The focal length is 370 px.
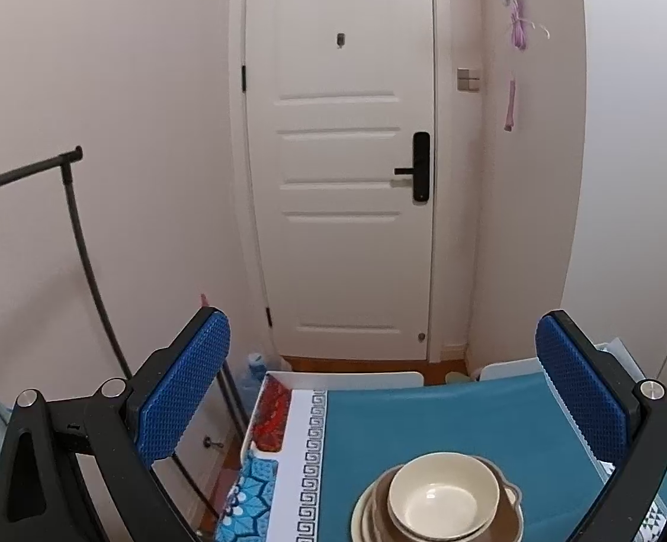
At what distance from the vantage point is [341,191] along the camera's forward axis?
58.59 inches

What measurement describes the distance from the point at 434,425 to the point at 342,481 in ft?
0.63

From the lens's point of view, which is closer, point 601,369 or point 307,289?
point 601,369

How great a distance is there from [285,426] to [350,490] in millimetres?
175

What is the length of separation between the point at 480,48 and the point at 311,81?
0.69 meters

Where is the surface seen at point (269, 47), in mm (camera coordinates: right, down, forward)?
(-295, -912, 1299)

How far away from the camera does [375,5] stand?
115.8cm

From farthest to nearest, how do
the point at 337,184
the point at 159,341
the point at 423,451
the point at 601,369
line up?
the point at 337,184, the point at 159,341, the point at 423,451, the point at 601,369

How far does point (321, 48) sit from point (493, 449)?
145.1 cm

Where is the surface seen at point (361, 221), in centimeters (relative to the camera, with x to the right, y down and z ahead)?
(11.7, -20.5, 151.5)

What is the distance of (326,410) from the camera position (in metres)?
0.64

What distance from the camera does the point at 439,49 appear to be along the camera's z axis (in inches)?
45.88

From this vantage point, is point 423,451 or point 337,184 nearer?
point 423,451

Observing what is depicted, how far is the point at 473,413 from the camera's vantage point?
58.9 cm

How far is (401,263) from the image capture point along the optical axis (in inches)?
60.49

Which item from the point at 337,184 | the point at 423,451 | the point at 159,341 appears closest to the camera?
the point at 423,451

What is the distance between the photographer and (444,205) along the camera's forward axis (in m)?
1.40

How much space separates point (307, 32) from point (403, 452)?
1.47m

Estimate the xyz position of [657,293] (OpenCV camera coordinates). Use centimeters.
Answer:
(72.8, 7.9, 58.7)

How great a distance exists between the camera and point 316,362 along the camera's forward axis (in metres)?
1.84

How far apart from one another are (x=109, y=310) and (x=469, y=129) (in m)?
1.34

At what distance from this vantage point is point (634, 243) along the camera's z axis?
1.882 ft

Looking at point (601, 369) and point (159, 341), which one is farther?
point (159, 341)
